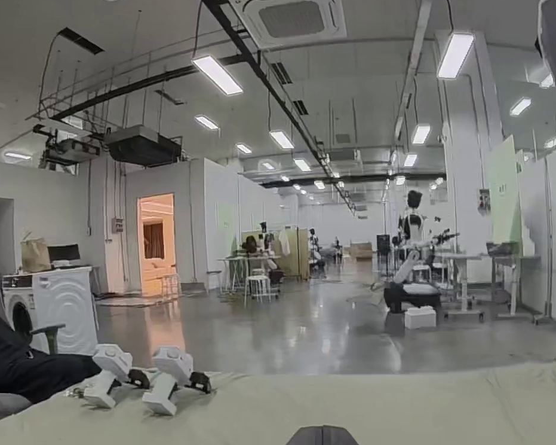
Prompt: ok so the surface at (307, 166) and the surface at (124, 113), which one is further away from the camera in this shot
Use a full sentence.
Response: Of the pair the surface at (307, 166) and the surface at (124, 113), the one farther out is the surface at (307, 166).

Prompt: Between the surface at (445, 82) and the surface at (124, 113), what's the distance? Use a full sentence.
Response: The surface at (445, 82) and the surface at (124, 113) sit about 6.66 m from each other.

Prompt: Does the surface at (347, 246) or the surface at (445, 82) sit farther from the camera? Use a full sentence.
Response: Between the surface at (347, 246) and the surface at (445, 82), the more distant from the lens is the surface at (347, 246).

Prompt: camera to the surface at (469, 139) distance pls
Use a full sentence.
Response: The depth at the surface at (469, 139) is 5.55 m.

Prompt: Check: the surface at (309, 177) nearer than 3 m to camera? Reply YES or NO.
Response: NO.

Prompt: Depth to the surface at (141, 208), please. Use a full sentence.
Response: In this image, the depth of the surface at (141, 208) is roughly 7.64 m.

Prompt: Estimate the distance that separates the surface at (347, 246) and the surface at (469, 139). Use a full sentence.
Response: The surface at (469, 139) lies at a distance from the surface at (347, 246) of about 3.38 m.

